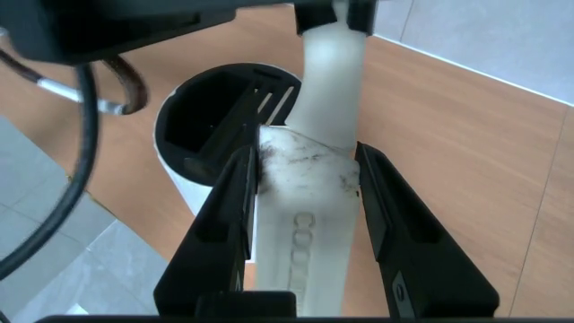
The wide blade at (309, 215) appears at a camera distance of 0.120 m.
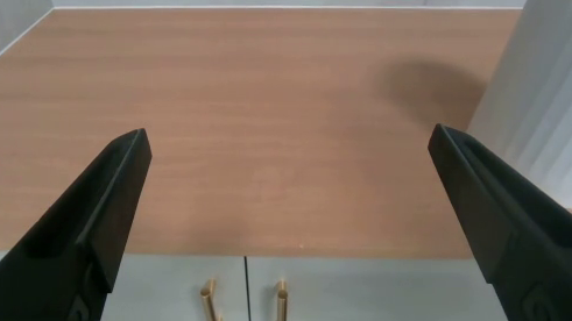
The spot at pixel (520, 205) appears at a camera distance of 0.097 m.
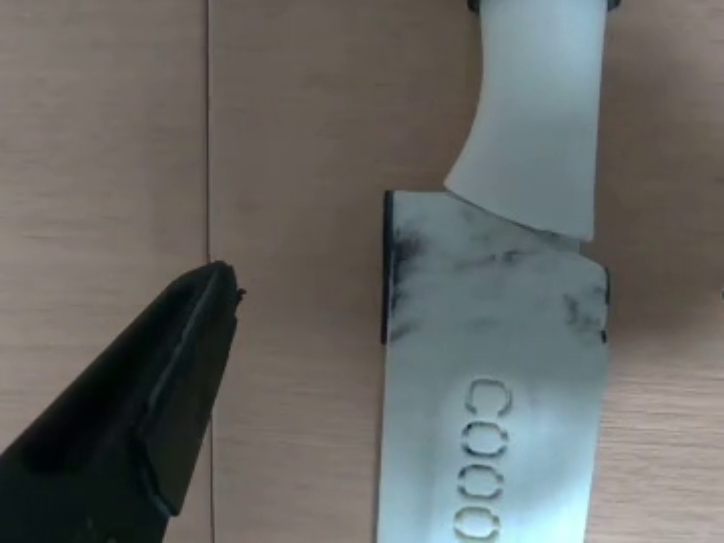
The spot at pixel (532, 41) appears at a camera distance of 0.118 m.
